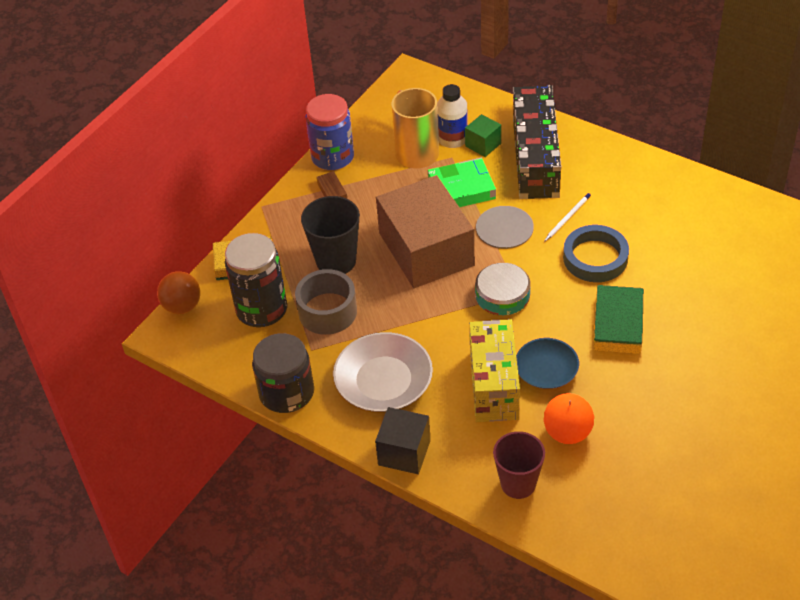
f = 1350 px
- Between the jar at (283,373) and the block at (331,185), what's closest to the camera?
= jar
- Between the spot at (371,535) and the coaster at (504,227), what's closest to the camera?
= coaster at (504,227)
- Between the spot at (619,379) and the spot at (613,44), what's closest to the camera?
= spot at (619,379)
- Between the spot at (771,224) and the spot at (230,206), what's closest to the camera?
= spot at (771,224)
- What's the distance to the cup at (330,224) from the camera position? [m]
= 2.15
